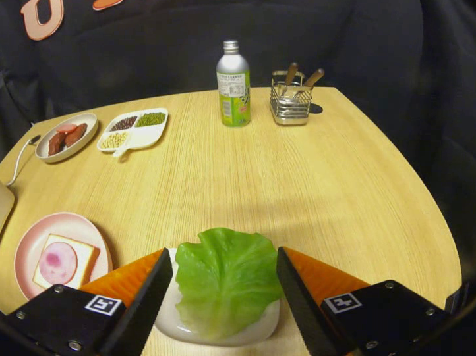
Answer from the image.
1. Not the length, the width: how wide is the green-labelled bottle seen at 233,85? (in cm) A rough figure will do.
It's about 6 cm across.
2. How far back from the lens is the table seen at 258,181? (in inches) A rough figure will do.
Roughly 13 in.
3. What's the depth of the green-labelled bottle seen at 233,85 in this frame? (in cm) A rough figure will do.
The green-labelled bottle seen at 233,85 sits about 37 cm away.
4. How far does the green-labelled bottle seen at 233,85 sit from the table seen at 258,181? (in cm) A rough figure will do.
About 20 cm apart.
